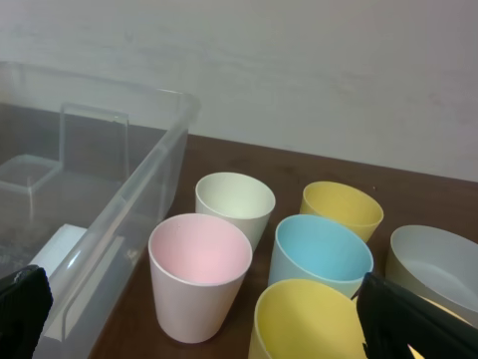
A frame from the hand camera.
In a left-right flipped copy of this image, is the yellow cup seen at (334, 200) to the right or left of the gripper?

left

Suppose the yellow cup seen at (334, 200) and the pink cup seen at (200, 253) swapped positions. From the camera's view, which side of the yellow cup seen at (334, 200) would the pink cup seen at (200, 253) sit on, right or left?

right

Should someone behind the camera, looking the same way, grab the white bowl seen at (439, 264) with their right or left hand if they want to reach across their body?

left

